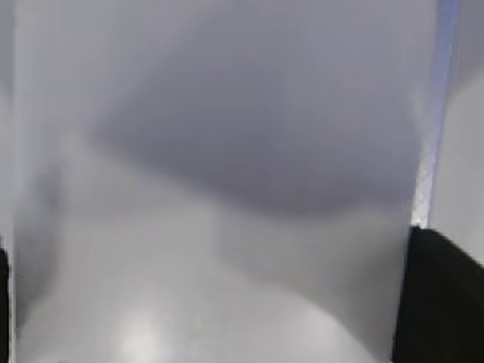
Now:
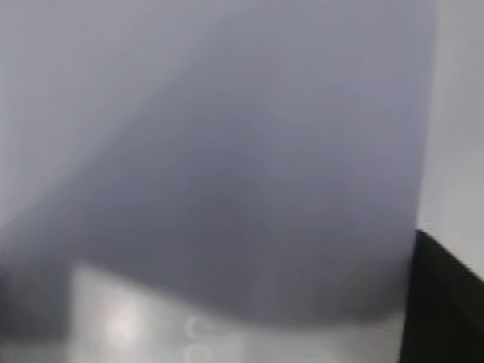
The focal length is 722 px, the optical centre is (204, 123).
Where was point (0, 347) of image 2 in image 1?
on the gripper
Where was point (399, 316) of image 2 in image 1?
on the gripper
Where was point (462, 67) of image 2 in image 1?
out of view
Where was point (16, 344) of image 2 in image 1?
on the gripper
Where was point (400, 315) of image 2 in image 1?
on the gripper
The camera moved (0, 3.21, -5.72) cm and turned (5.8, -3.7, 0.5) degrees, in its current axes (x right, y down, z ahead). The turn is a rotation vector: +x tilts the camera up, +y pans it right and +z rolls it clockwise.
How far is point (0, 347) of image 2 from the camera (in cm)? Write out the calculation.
Match in image 1: it moves with the camera, so can't triangulate
Depth by eye ~ 10.7 cm
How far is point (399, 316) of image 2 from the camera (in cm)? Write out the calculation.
Match in image 1: it moves with the camera, so can't triangulate
Depth by eye ~ 10.9 cm
